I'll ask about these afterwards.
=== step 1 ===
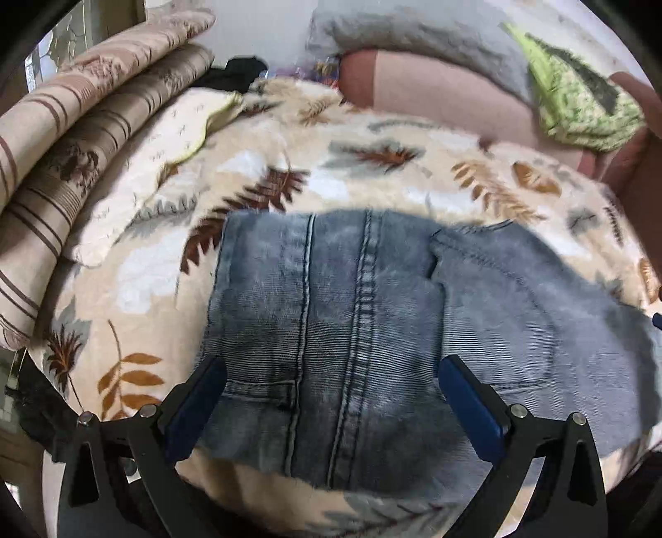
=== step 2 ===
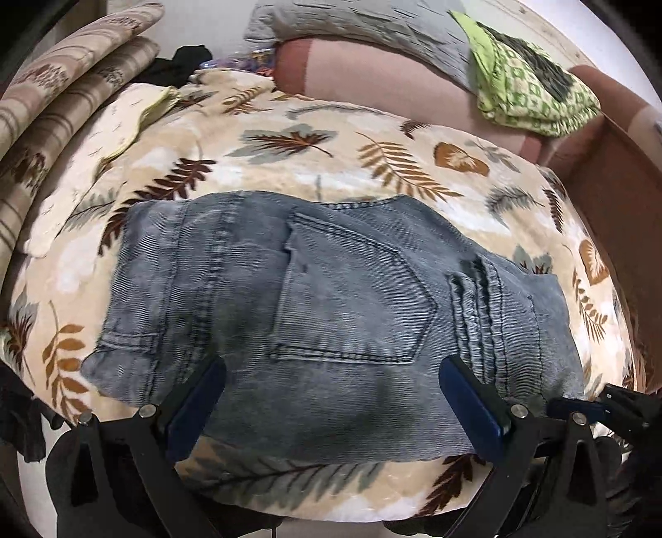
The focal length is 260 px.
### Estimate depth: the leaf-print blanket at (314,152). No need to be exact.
32 cm

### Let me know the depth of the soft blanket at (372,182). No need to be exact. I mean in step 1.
28 cm

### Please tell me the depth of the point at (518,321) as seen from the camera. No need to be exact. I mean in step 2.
20 cm

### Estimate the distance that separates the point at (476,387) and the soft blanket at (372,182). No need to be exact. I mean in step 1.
25 cm

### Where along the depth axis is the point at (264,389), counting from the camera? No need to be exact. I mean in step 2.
13 cm

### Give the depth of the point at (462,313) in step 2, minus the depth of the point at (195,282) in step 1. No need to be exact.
4 cm

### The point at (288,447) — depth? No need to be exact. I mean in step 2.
12 cm

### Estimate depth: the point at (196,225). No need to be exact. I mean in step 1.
19 cm

